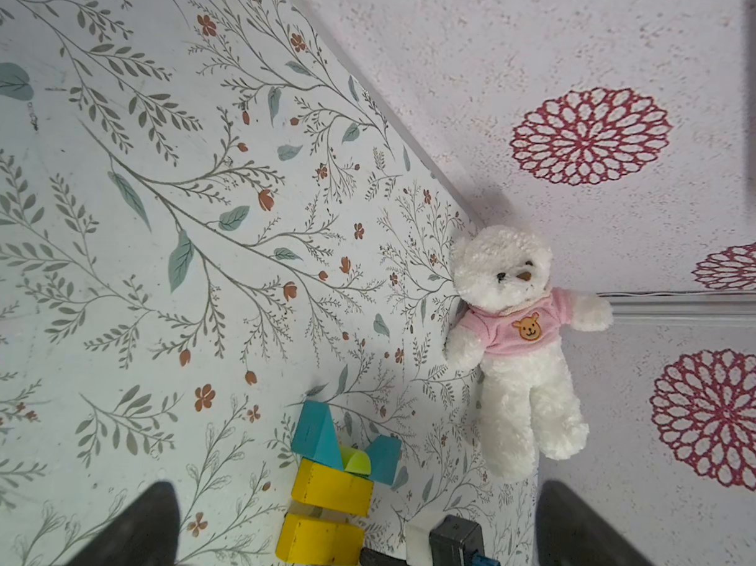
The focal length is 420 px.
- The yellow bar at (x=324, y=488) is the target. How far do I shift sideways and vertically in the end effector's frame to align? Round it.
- left by 3cm; down by 23cm
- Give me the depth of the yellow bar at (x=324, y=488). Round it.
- 35cm
